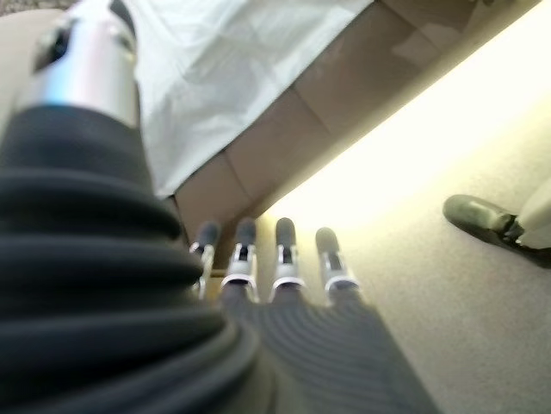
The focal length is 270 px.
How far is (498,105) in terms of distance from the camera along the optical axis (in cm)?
53.7

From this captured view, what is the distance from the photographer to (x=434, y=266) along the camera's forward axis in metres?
0.517

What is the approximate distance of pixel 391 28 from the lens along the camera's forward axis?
46.1 cm

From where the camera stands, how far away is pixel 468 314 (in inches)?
18.59

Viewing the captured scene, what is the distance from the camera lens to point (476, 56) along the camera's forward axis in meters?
0.514

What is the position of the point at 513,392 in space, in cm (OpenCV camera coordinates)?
(39.4, 31.2, 41.6)

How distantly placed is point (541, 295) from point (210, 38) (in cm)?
68.8

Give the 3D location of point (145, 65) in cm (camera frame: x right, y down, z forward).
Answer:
(-23.1, -25.9, 58.1)

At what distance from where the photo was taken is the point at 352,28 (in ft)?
1.623

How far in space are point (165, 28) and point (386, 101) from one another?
462 millimetres

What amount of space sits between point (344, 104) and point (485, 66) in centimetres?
29.6

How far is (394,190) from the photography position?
0.590m

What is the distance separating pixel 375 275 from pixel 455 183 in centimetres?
23.7

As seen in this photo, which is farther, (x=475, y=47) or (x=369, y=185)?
(x=369, y=185)

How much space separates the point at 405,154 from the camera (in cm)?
59.9

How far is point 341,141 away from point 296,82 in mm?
153

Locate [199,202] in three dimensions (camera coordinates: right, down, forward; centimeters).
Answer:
(-13.1, 3.0, 62.5)

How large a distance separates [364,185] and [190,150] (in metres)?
0.411

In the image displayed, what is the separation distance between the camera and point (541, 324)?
0.422 meters
